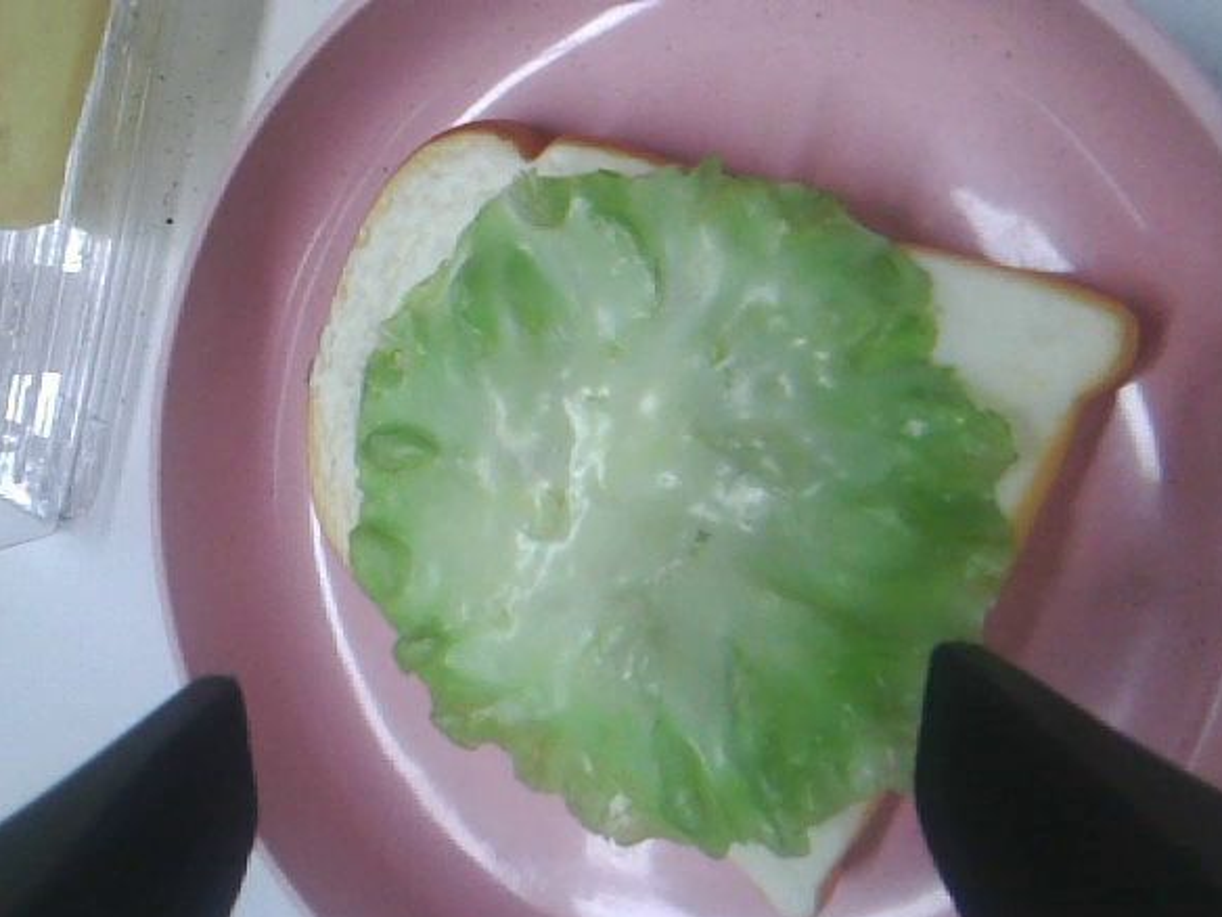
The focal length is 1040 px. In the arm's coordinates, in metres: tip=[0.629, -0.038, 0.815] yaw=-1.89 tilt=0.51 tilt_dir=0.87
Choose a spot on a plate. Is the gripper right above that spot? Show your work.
Plate: pixel (1017, 135)
Going straight down, the gripper lands at: (703, 616)
Offset right in the image ≈ 0.037 m
Offset up in the image ≈ 0.073 m
Image right, in the arm's axes = (cos(yaw), sin(yaw)) = (cos(-1.89), sin(-1.89)) = (-0.314, -0.949)
Image up, in the arm's axes = (-sin(yaw), cos(yaw)) = (0.949, -0.314)
Move = offset right × image right + offset up × image up = 0.037 × (-0.314, -0.949) + 0.073 × (0.949, -0.314) = (0.058, -0.058) m
Goal = tip + move = (0.629, -0.038) + (0.058, -0.058) = (0.687, -0.096) m
Length of the move = √(0.058² + (-0.058)²) = 0.082 m
Lined up (within 0.02 m)? 0.082 ≥ 0.02, so no
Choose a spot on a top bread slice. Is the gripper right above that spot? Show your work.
Top bread slice: pixel (1036, 344)
Going straight down, the gripper lands at: (703, 616)
Offset right in the image ≈ 0.043 m
Offset up in the image ≈ 0.043 m
Image right, in the arm's axes = (cos(yaw), sin(yaw)) = (cos(-1.89), sin(-1.89)) = (-0.314, -0.949)
Image up, in the arm's axes = (-sin(yaw), cos(yaw)) = (0.949, -0.314)
Move = offset right × image right + offset up × image up = 0.043 × (-0.314, -0.949) + 0.043 × (0.949, -0.314) = (0.027, -0.054) m
Goal = tip + move = (0.629, -0.038) + (0.027, -0.054) = (0.656, -0.092) m
Length of the move = √(0.027² + (-0.054)²) = 0.060 m
Lined up (within 0.02 m)? 0.060 ≥ 0.02, so no
